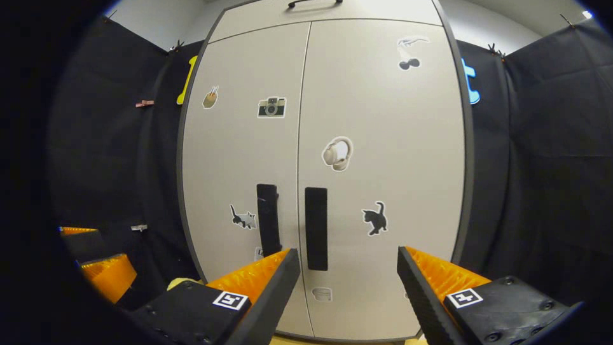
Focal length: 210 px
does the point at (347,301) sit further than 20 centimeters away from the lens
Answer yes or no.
yes
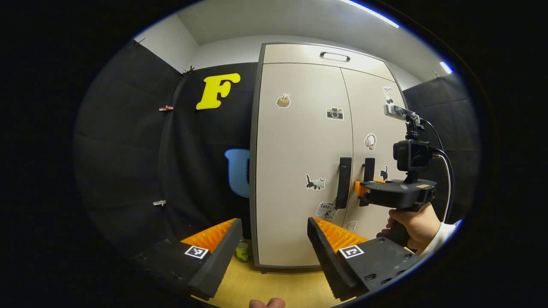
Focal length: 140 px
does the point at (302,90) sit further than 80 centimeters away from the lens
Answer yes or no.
no
